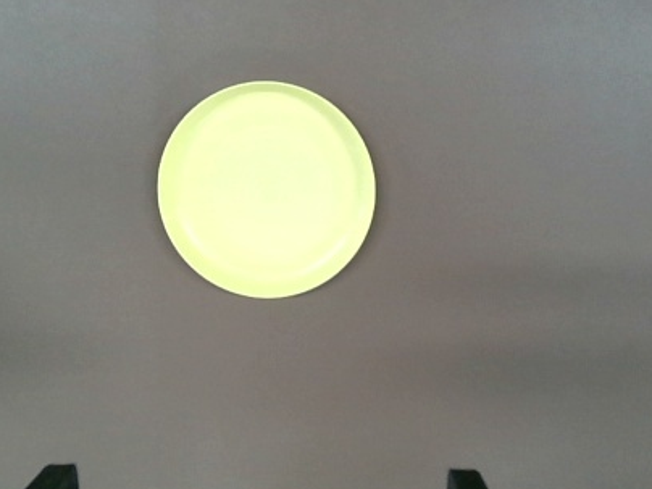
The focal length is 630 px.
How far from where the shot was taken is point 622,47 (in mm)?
533

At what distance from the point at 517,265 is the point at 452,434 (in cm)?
17.6

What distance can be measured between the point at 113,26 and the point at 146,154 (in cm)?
10.8

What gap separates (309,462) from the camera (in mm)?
606

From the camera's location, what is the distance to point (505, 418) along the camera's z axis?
0.601 m

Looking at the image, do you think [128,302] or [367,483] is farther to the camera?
[367,483]

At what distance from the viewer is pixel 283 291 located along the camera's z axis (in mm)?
560

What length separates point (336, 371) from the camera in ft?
1.926

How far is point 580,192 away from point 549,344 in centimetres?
14.3

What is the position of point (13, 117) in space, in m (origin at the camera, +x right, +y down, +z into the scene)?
(-0.269, -0.110, 0.531)

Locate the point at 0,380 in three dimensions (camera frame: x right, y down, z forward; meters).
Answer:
(-0.310, 0.129, 0.580)

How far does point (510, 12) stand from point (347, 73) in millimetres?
144

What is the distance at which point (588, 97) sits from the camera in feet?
1.774

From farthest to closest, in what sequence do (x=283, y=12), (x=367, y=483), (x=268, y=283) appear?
(x=367, y=483) > (x=268, y=283) > (x=283, y=12)

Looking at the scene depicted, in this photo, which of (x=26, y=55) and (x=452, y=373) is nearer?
(x=26, y=55)

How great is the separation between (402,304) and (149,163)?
0.259 meters

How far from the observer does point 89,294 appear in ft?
1.856

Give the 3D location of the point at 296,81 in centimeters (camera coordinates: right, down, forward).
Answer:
(-2.6, -13.8, 53.2)

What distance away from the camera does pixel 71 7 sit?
515mm

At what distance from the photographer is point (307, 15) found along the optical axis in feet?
1.711

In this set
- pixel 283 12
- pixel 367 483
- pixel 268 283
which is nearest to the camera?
pixel 283 12

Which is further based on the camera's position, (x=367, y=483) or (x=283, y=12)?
(x=367, y=483)

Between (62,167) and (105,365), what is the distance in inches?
7.39
